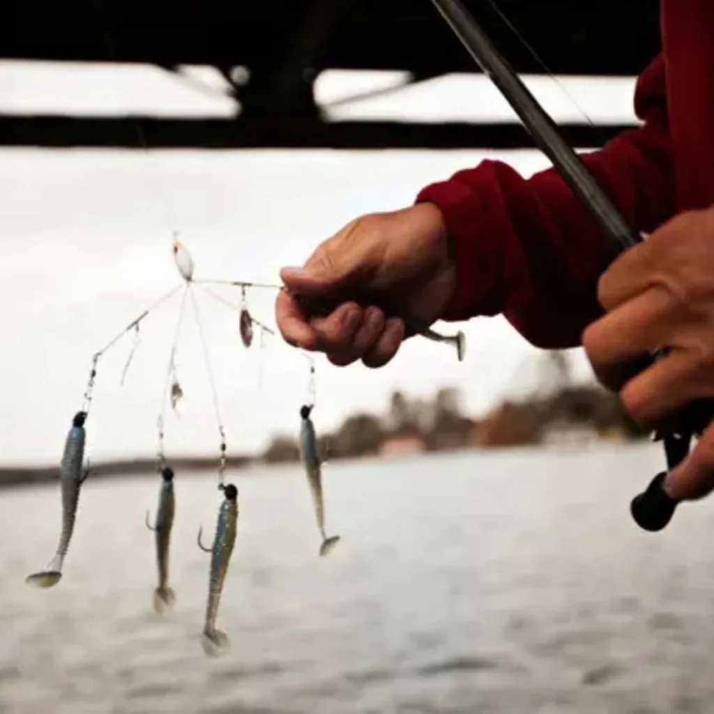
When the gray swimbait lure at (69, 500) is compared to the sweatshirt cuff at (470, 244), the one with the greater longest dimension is the gray swimbait lure.
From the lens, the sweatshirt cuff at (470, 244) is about 38 inches away.
